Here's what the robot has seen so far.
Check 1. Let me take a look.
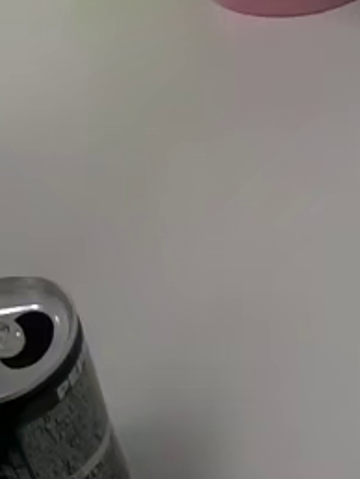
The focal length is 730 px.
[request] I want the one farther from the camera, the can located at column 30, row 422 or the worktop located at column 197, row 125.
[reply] worktop
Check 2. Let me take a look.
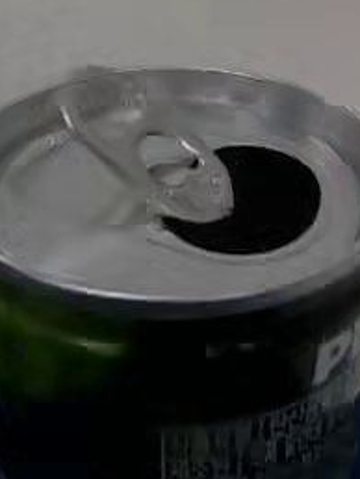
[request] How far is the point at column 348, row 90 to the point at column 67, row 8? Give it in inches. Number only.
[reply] 5.1
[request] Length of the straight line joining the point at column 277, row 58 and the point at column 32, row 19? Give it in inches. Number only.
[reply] 4.2
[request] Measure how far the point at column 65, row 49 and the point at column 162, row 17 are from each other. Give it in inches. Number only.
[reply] 2.0
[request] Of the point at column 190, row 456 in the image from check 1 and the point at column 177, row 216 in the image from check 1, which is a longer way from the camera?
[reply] point at column 177, row 216 in the image from check 1
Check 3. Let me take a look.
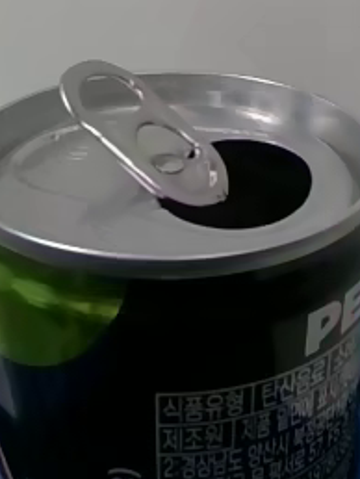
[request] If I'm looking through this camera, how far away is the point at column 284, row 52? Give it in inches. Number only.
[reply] 18.2
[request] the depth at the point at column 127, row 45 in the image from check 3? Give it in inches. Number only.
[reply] 20.7
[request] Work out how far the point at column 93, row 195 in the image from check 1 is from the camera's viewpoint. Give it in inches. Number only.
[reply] 18.2
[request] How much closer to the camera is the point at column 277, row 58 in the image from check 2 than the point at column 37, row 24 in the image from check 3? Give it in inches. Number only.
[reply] 10.6
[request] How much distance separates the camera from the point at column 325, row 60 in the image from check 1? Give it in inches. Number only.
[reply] 21.6
